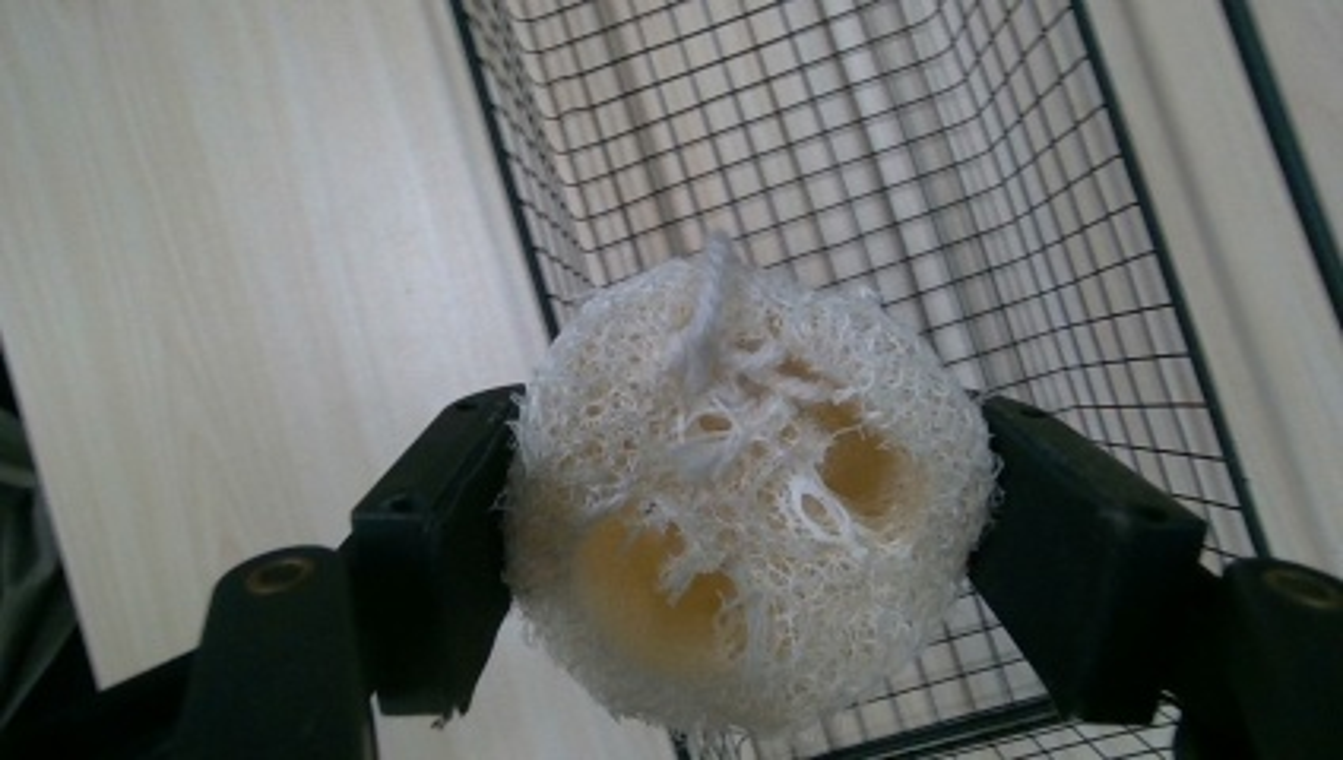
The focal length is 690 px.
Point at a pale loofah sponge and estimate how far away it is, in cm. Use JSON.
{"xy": [752, 486], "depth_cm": 7.1}
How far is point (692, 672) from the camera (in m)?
0.073
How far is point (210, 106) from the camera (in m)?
0.273
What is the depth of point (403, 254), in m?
0.263
